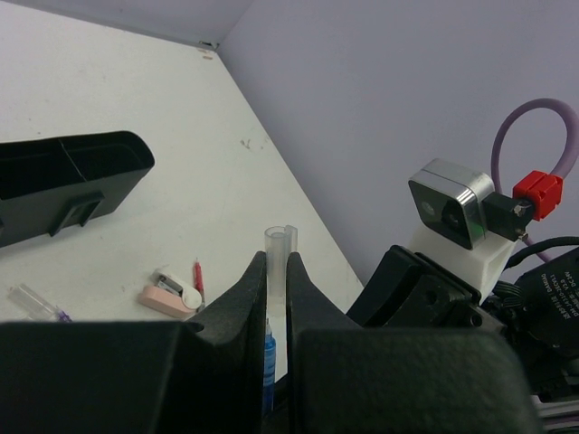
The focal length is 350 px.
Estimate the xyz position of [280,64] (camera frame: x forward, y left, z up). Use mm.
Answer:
(798, 34, 353)

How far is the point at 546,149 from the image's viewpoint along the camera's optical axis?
582mm

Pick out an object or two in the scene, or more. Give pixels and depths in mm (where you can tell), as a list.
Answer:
- eraser (163,301): 395 mm
- clear cap (280,240)
- red pen (197,277): 467 mm

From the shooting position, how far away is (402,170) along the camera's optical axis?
0.711 metres

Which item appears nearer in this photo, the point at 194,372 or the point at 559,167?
the point at 194,372

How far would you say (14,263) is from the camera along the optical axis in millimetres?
333

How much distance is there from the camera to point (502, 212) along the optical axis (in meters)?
0.171

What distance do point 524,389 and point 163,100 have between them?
659 millimetres

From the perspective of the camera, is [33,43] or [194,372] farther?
[33,43]

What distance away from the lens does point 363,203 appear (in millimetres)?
767

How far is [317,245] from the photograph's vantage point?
28.13 inches

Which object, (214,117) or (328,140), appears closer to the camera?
(214,117)

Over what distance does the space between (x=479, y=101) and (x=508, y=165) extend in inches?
4.86

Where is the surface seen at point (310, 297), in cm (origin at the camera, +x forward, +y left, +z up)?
(9.8, -0.4, -2.2)

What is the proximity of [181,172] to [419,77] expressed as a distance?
46.8cm

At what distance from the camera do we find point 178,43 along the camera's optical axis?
2.367 feet

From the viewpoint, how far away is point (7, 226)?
30.5 centimetres

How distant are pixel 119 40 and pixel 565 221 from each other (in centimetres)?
82.1
